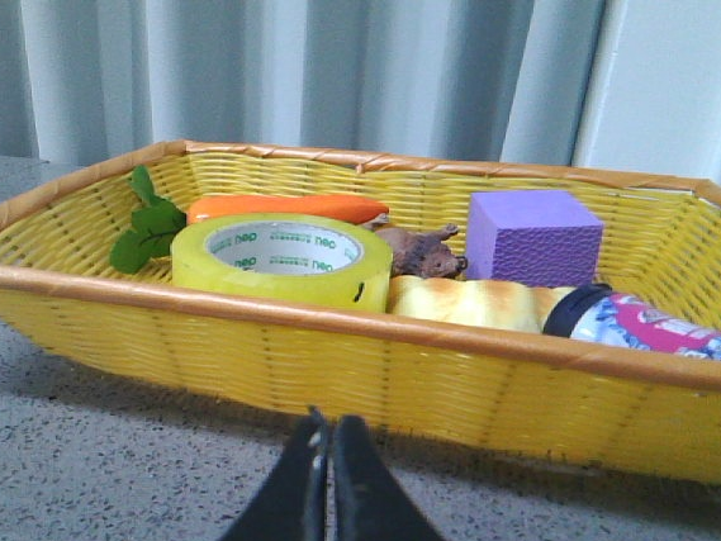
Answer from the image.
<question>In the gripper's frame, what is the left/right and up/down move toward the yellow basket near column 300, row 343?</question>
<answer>9 mm left and 25 mm down</answer>
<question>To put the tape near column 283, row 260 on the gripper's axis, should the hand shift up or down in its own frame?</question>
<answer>down</answer>
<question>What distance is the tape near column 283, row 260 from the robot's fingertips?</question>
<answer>249 mm</answer>
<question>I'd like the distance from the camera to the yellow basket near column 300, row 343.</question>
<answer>222 mm</answer>
